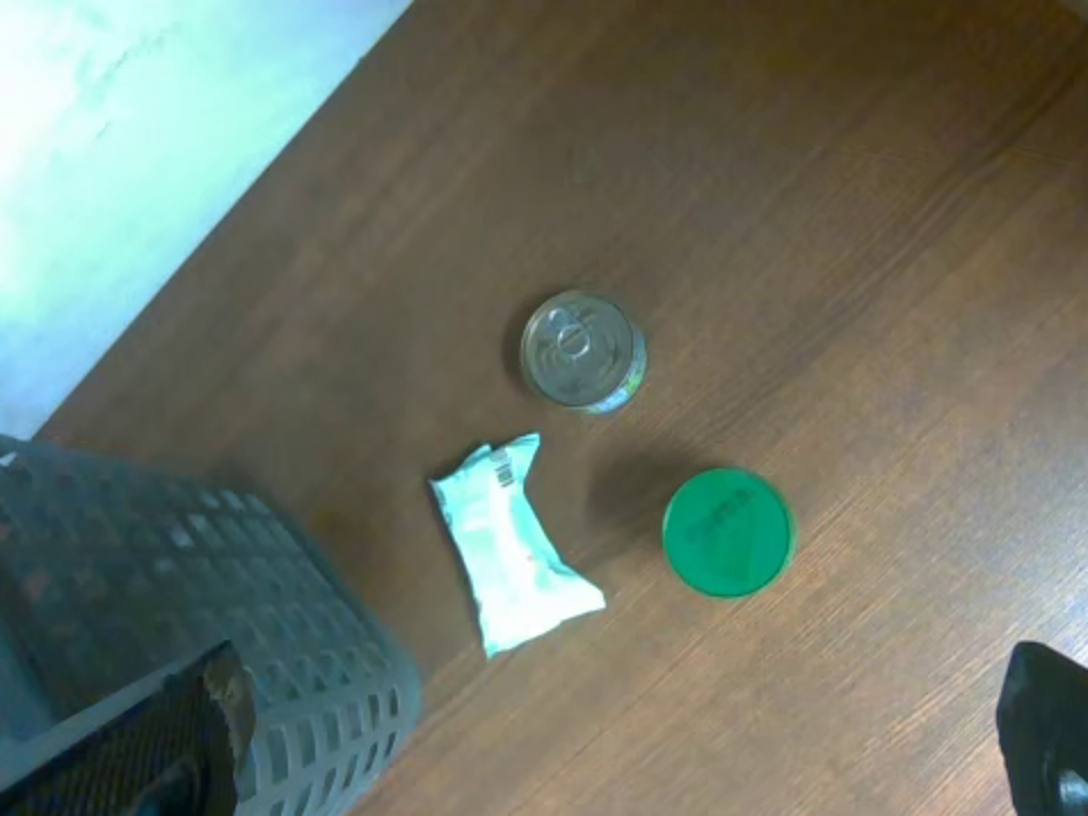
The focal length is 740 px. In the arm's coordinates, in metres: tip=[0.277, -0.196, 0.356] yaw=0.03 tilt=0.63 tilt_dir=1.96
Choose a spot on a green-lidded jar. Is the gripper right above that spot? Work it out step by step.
Green-lidded jar: at (730, 529)
Spot straight below the gripper: (773, 569)
Gap right in the picture ~ -0.021 m
Gap up in the picture ~ 0.020 m
Picture right, in the arm's axes = (cos(yaw), sin(yaw)) = (cos(0.03), sin(0.03)) = (1.000, 0.030)
Picture up, in the arm's axes = (-sin(yaw), cos(yaw)) = (-0.030, 1.000)
Move = gap right * picture right + gap up * picture up = -0.021 * (1.000, 0.030) + 0.020 * (-0.030, 1.000) = (-0.022, 0.019) m
Goal = tip + move = (0.277, -0.196) + (-0.022, 0.019) = (0.255, -0.177) m
Distance to move = sqrt((-0.022)**2 + 0.019**2) = 0.029 m
Lined up (within 0.02 m)? 0.029 >= 0.02, so no
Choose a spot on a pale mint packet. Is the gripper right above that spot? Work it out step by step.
Pale mint packet: at (531, 593)
Spot straight below the gripper: (773, 569)
Gap right in the picture ~ -0.150 m
Gap up in the picture ~ -0.020 m
Picture right, in the arm's axes = (cos(yaw), sin(yaw)) = (cos(0.03), sin(0.03)) = (1.000, 0.030)
Picture up, in the arm's axes = (-sin(yaw), cos(yaw)) = (-0.030, 1.000)
Move = gap right * picture right + gap up * picture up = -0.150 * (1.000, 0.030) + (-0.020) * (-0.030, 1.000) = (-0.149, -0.025) m
Goal = tip + move = (0.277, -0.196) + (-0.149, -0.025) = (0.128, -0.221) m
Distance to move = sqrt((-0.149)**2 + (-0.025)**2) = 0.151 m
Lined up (within 0.02 m)? 0.151 >= 0.02, so no
